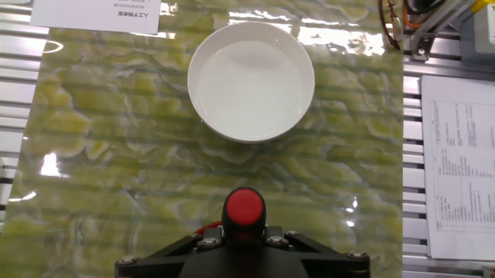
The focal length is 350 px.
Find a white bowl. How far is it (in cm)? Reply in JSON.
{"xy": [251, 72], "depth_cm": 56.6}
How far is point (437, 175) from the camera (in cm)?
57.4
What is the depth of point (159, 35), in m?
0.593
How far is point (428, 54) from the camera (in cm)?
60.5
